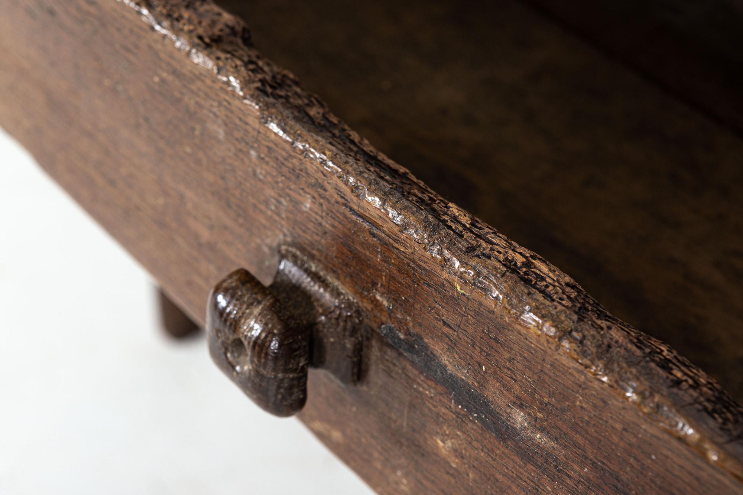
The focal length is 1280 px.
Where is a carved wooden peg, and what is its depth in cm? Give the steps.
Pixel: (284, 332)
Endpoints: (206, 329), (362, 334)
Apparent size = √((362 - 206)² + (334 - 329)²) = 156 px
Real size ≈ 4.2 cm
Depth = focal length × real size / apparent size = 1280 × 4.2 / 156 = 34.5 cm
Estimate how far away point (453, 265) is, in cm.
30.2
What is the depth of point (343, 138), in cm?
33.1
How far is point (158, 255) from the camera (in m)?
0.429
